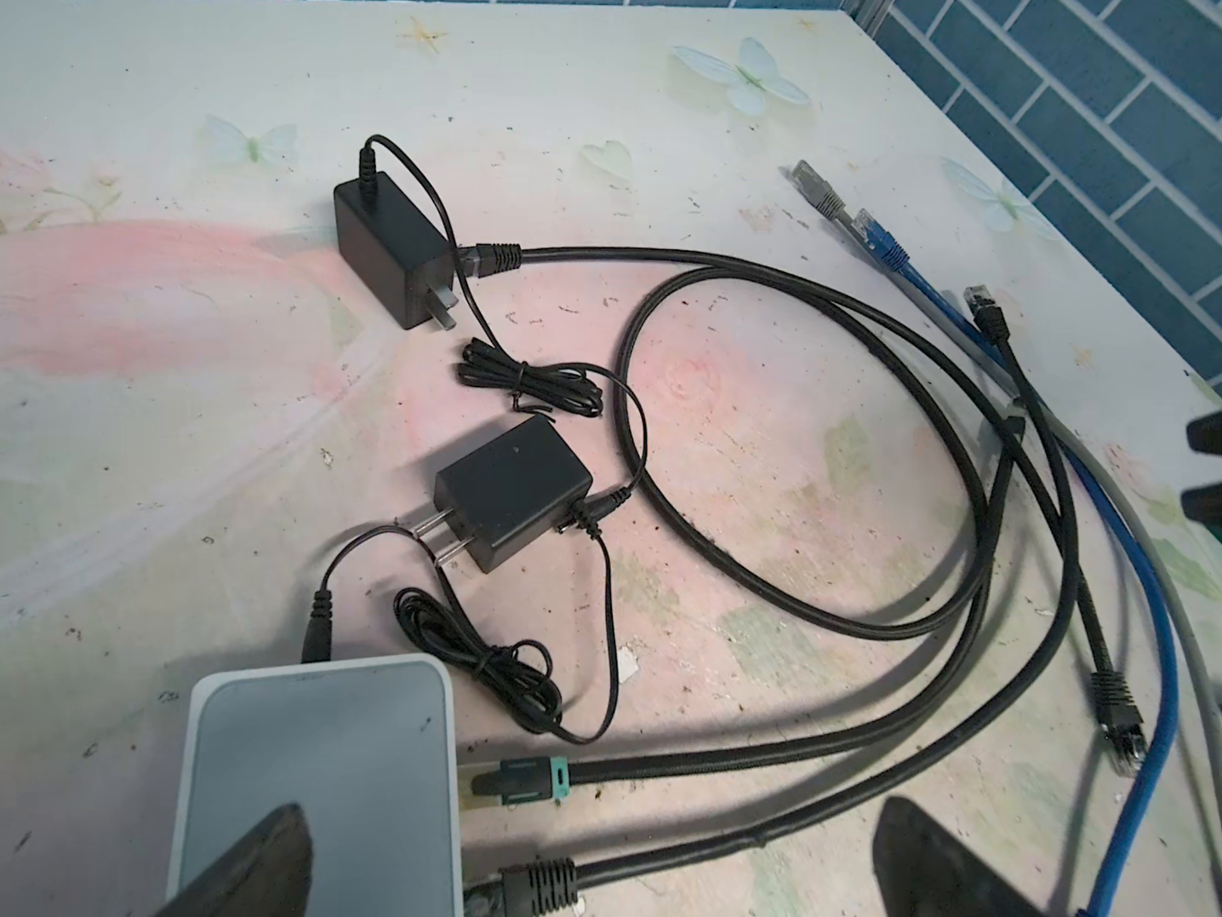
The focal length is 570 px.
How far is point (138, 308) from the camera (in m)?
0.228
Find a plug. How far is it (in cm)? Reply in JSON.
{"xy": [397, 249], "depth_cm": 23.3}
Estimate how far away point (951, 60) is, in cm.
57.2
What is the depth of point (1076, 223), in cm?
53.2
